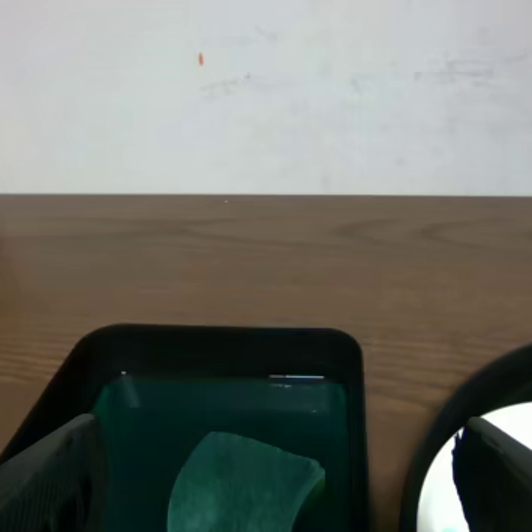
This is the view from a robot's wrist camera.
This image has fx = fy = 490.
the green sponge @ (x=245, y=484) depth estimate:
23.6 centimeters
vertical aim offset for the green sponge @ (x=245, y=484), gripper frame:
Down: 12.5 centimeters
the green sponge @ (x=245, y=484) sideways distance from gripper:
Left: 1.7 centimeters
